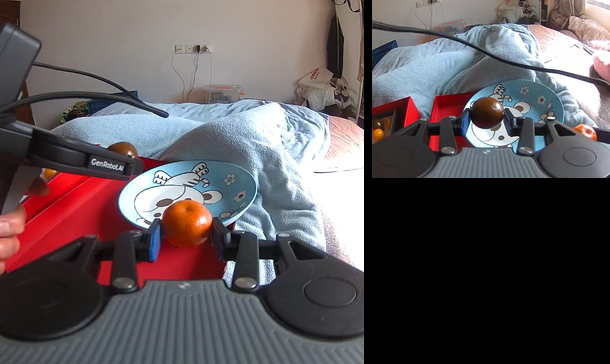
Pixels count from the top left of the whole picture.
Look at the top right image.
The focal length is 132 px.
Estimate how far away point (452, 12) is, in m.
1.687
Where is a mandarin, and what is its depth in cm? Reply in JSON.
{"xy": [586, 131], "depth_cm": 10.8}
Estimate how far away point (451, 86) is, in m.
0.397
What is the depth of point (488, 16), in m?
1.984
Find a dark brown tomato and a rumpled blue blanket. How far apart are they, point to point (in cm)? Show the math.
Dark brown tomato: at (486, 112), depth ≈ 13.2 cm
Rumpled blue blanket: at (431, 65), depth ≈ 40.8 cm
Offset in the image plane ≈ 20.2 cm
Depth offset = 40.8 − 13.2 = 27.6 cm
Distance = √(offset in the image plane² + depth offset²) = √(20.2² + 27.6²) = 34.2 cm
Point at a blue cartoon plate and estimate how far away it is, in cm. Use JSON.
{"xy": [545, 97], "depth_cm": 27.2}
